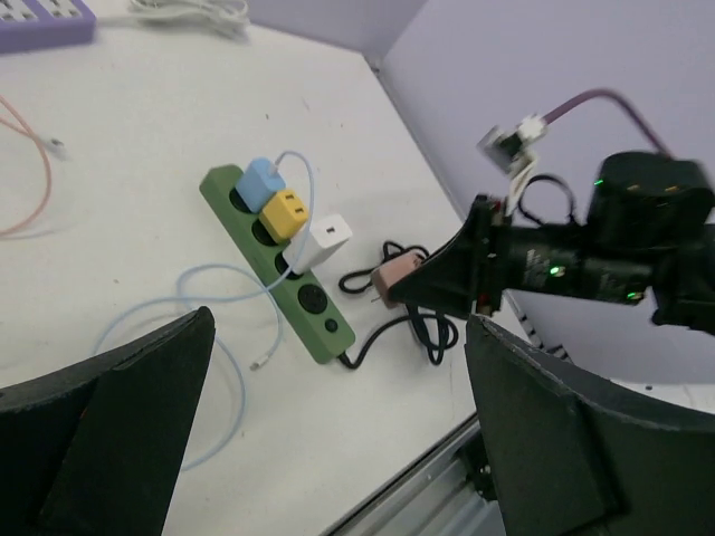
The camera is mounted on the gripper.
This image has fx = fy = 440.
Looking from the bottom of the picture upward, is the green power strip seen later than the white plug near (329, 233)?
No.
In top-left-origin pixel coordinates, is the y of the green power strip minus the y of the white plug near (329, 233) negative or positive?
Positive.
